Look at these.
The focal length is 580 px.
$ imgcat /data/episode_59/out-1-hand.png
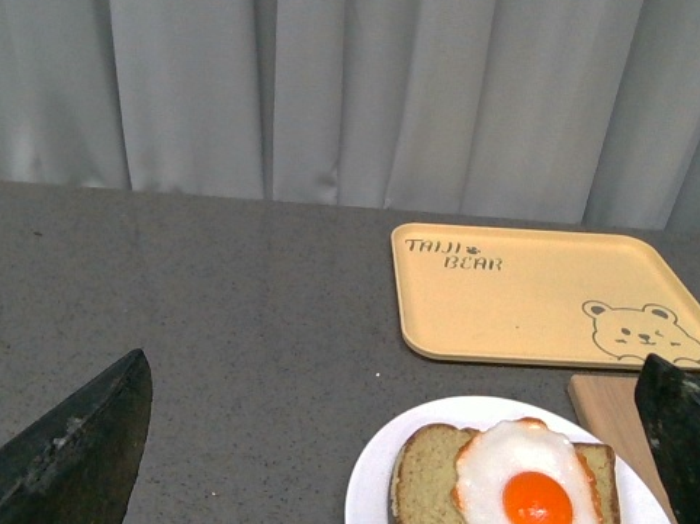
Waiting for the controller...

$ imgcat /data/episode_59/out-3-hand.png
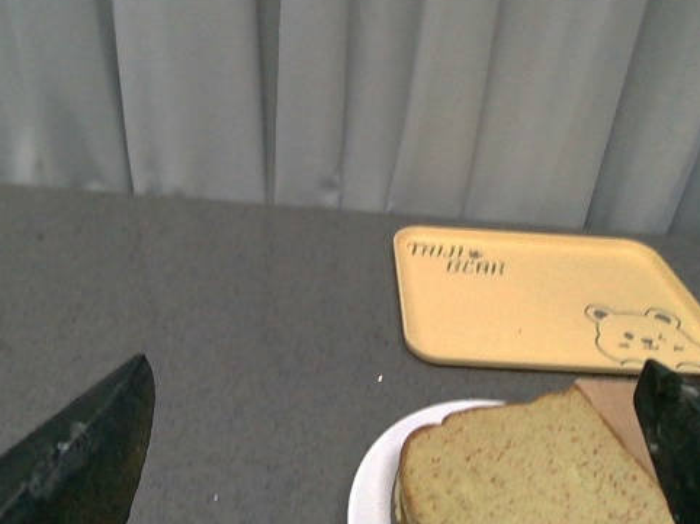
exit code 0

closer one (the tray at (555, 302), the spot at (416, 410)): The spot at (416, 410).
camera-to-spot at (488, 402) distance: 17.7 inches.
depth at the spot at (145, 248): 25.1 inches.
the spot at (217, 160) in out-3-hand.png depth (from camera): 28.3 inches.
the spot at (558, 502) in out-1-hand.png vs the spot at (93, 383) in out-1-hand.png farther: The spot at (558, 502) in out-1-hand.png.
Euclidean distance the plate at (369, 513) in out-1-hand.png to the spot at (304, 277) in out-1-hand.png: 11.6 inches.
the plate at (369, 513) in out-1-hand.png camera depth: 14.0 inches.
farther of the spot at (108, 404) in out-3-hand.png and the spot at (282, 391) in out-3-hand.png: The spot at (282, 391) in out-3-hand.png.
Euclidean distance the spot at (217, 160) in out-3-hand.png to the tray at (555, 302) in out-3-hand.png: 16.9 inches.
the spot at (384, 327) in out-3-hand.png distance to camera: 21.9 inches.
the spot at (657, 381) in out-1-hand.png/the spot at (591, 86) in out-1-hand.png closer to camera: The spot at (657, 381) in out-1-hand.png.
